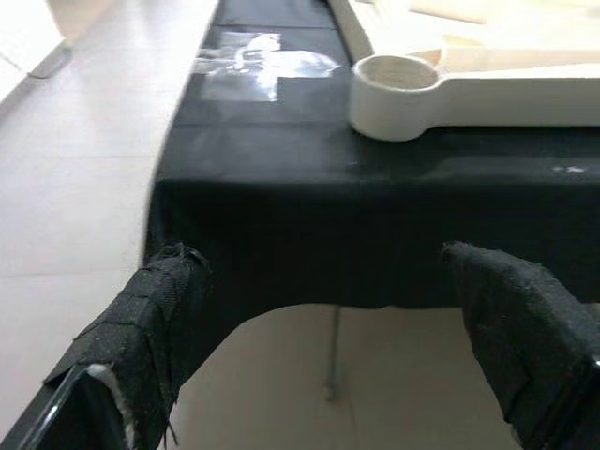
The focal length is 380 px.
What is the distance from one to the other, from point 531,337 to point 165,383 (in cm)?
7.0

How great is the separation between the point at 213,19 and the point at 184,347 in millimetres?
345

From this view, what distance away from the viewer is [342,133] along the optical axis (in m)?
0.22

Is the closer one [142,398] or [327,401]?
[142,398]

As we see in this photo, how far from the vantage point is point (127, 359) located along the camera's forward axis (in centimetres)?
6.2

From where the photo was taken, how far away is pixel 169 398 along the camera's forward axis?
0.252 ft

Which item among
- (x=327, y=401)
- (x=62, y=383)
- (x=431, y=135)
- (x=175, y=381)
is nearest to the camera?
(x=62, y=383)

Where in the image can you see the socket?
[394, 85]

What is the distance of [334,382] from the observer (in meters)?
0.83

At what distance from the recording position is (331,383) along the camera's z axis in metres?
0.83

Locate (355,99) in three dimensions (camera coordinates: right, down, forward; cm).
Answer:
(3.0, -7.2, 21.6)

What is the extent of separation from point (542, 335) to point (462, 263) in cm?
2.8

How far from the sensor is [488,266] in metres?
0.08

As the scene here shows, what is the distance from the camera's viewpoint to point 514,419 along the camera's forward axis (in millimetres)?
73

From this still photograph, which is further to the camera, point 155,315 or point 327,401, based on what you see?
point 327,401

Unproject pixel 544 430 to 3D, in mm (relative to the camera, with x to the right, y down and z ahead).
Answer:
(42, 36, 65)

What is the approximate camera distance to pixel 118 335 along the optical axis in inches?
2.51
